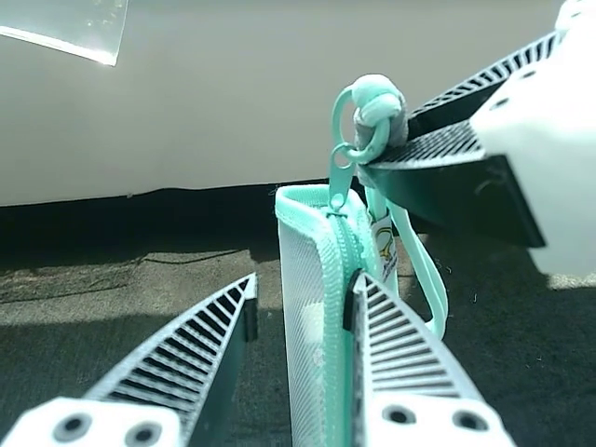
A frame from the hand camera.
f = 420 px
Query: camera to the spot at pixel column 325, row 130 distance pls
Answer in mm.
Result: Approximately 430 mm.
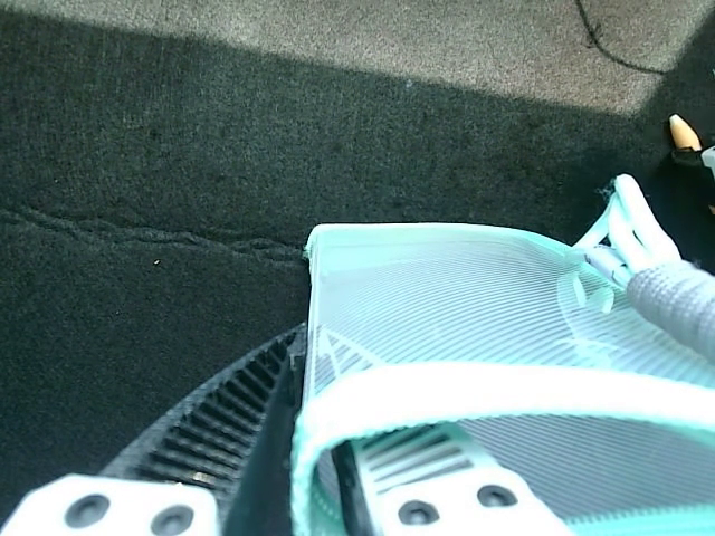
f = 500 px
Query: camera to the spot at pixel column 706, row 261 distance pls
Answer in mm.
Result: Approximately 268 mm.
